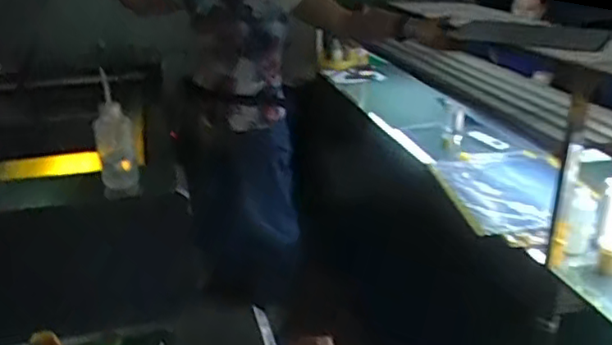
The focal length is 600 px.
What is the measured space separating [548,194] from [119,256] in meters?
1.18

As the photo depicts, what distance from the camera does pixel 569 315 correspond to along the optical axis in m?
1.57

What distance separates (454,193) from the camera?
192.7cm

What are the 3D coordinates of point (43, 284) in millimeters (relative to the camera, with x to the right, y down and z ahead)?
(-615, 262, 1398)

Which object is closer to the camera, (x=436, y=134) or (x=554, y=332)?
(x=554, y=332)

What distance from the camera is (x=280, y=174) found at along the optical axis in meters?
2.11

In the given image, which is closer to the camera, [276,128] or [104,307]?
[104,307]

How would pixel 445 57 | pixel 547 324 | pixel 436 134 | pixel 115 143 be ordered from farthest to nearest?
pixel 436 134
pixel 445 57
pixel 547 324
pixel 115 143

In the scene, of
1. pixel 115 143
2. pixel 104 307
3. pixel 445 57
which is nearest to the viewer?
pixel 115 143

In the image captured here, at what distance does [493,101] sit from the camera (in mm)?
1783

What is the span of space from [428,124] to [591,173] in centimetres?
109.4

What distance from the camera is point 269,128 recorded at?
2.05m

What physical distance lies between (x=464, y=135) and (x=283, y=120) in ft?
2.70

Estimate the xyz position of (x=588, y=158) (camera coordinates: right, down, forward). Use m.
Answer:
(0.667, -0.032, 1.411)

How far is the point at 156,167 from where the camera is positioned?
49.71 inches

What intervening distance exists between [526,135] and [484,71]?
632mm

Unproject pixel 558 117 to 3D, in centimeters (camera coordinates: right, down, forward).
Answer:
(66.7, -14.4, 158.1)

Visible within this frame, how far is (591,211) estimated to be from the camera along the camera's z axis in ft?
5.31

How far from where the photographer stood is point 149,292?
137.2cm

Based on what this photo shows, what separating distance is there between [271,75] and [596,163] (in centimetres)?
97.7

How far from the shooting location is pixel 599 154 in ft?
4.62

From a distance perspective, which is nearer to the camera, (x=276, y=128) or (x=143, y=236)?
(x=143, y=236)

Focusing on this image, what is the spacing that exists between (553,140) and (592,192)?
7.38 inches
